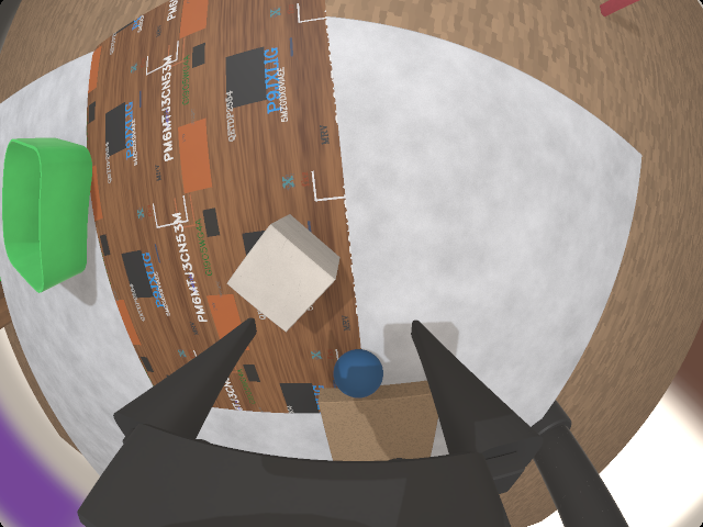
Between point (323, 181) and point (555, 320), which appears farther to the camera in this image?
point (555, 320)

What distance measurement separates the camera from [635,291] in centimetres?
106.6

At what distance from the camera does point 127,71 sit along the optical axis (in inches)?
6.17

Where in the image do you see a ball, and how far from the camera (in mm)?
[358, 373], 200 mm

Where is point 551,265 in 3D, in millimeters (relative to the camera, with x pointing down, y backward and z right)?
(2, -211, 192)

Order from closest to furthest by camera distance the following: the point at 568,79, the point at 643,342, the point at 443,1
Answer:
the point at 443,1
the point at 568,79
the point at 643,342

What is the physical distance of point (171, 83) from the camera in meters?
0.17

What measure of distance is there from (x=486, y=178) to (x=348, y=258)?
0.420 ft

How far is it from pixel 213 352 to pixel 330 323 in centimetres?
15.1

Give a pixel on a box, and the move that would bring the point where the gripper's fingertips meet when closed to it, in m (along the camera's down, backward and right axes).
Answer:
[380, 423], offset (0.133, -0.127, 0.038)

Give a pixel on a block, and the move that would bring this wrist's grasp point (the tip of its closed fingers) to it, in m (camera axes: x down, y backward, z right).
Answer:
(286, 271), offset (-0.023, -0.049, -0.031)

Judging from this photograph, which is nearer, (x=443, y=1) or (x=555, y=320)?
(x=555, y=320)

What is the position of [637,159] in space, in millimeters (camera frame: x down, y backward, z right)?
(-121, -172, 333)

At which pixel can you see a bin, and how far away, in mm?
[60,210], 157 mm

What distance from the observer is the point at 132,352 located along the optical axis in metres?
0.25

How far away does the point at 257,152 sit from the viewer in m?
0.19

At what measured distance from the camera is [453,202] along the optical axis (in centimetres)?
19.8

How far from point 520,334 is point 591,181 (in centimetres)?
17.3

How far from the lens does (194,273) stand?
0.22 meters

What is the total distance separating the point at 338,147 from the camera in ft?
0.61

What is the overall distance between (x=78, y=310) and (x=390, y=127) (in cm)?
44.6
